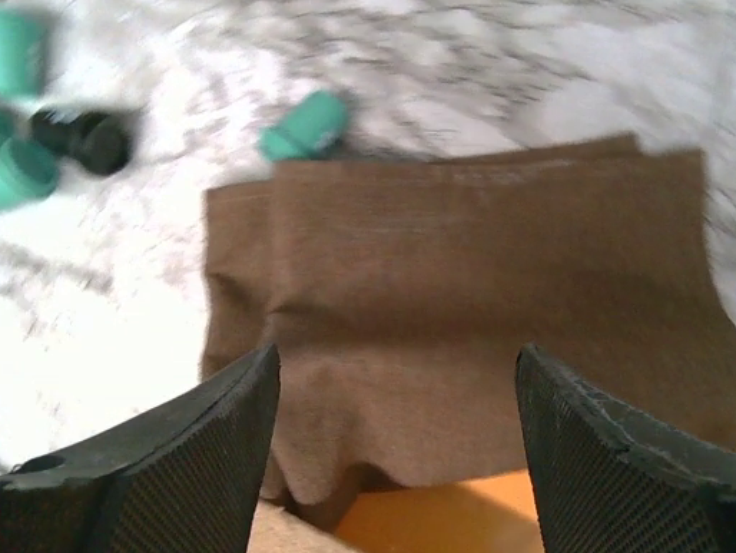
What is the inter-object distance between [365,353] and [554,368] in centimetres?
13.4

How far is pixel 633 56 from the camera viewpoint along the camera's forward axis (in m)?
0.307

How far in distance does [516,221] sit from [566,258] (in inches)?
1.35

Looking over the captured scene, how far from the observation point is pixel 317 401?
250 mm

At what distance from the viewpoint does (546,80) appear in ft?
1.018

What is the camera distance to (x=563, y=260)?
0.302 metres

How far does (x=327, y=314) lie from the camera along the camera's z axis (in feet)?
0.970

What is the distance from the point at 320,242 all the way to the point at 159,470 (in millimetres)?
217

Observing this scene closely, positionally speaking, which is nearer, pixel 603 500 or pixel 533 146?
pixel 603 500

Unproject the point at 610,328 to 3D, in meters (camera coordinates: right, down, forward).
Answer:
(0.123, 0.026, 0.275)

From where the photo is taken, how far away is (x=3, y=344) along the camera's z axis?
1.077 feet

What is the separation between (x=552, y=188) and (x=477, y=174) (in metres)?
0.042

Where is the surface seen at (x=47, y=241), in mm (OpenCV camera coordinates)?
(-180, -20, 329)

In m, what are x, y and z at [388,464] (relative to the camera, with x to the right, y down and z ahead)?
(0.010, 0.090, 0.265)

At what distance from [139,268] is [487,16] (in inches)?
9.48

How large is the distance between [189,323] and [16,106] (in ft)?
0.518

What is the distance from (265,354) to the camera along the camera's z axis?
140 mm

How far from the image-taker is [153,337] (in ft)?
1.054

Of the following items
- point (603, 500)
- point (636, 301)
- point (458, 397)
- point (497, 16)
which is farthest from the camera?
point (497, 16)

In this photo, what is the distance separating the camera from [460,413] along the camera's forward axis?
0.241 meters

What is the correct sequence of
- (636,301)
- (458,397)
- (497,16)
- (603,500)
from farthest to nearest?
(497,16), (636,301), (458,397), (603,500)

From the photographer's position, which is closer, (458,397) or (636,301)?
(458,397)
